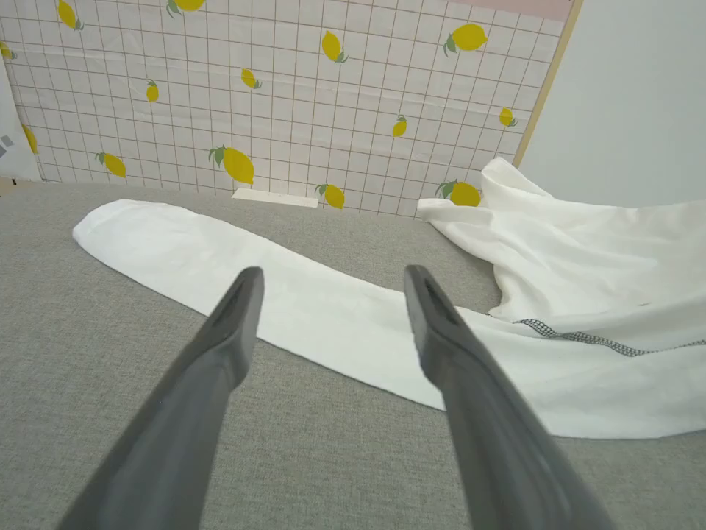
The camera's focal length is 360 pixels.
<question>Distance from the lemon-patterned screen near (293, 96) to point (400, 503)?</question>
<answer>83.1 centimeters</answer>
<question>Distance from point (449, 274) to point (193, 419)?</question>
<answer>31.1 centimeters</answer>
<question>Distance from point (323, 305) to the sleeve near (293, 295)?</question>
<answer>2.6 centimeters</answer>
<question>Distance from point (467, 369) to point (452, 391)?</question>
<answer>0.6 centimeters</answer>
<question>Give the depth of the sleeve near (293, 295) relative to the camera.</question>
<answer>27.8 centimeters</answer>
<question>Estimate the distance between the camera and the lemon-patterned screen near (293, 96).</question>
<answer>81.7 centimeters</answer>
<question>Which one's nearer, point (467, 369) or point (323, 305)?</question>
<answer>Point (467, 369)</answer>
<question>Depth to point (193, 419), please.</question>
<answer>6.4 centimeters</answer>
